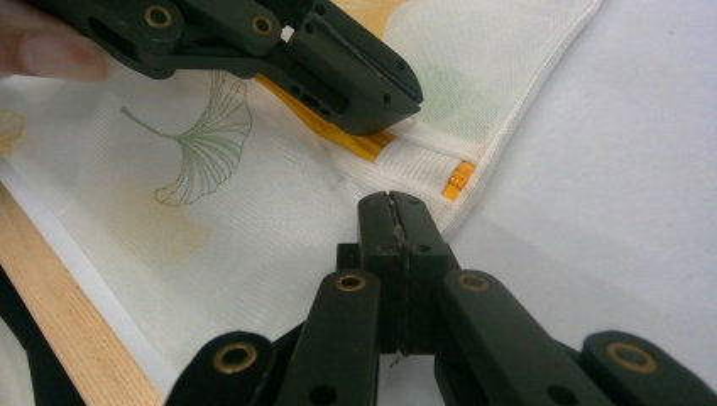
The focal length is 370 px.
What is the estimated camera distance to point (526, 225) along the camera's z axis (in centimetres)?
10.4

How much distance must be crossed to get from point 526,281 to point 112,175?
0.540ft

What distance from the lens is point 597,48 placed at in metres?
0.120

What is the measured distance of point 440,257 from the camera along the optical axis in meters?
0.069

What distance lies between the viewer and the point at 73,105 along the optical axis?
0.178 m

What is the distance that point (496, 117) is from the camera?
0.118 m

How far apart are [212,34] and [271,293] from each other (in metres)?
0.077

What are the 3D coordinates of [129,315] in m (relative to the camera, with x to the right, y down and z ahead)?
(-0.082, 0.041, 0.131)

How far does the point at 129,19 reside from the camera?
74 millimetres

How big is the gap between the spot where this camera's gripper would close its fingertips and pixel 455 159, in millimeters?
29

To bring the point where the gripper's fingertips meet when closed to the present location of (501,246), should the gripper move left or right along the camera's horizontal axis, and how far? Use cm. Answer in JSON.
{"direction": "right", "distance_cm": 3.2}

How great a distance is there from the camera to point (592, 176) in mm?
105

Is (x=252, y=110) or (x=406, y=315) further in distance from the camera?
(x=252, y=110)

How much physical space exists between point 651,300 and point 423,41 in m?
0.108

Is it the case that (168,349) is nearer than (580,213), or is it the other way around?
(580,213)

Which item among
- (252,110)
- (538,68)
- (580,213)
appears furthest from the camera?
(252,110)

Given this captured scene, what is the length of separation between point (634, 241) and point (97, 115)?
0.707 feet

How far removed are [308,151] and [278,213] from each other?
25 mm

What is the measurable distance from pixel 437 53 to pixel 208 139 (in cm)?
9.4

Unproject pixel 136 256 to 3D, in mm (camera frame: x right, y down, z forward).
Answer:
(-85, 21, 140)

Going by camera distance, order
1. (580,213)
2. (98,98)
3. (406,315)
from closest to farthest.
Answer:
(406,315)
(580,213)
(98,98)

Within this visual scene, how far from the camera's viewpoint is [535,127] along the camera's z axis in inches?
4.51

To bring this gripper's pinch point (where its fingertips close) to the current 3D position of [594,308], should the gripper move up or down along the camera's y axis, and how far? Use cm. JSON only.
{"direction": "down", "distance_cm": 2.0}

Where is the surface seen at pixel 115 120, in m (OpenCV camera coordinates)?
(-0.111, -0.037, 0.167)

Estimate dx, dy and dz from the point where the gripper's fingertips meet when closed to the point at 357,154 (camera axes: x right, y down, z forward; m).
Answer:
(-0.009, -0.023, 0.013)

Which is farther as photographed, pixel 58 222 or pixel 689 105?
pixel 58 222

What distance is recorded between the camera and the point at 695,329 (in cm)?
8.6
